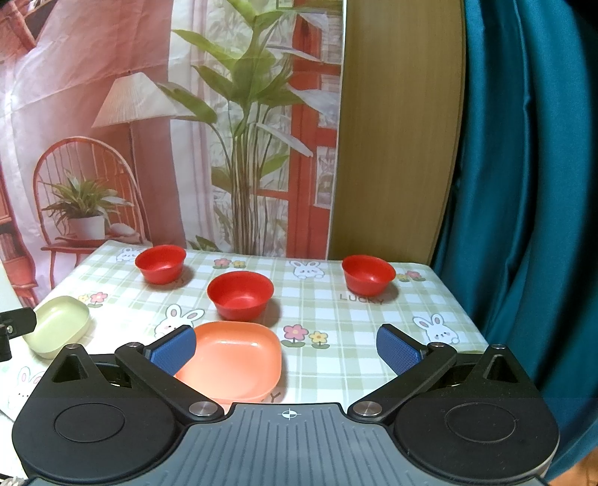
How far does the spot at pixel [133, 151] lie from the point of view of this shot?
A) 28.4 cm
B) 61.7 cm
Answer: B)
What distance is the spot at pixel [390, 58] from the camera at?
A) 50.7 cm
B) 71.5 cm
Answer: A)
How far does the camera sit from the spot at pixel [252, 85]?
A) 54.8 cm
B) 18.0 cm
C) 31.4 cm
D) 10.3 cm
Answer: A)
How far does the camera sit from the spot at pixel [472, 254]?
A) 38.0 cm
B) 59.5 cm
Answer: B)
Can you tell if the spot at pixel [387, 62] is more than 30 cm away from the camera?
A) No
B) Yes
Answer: B)
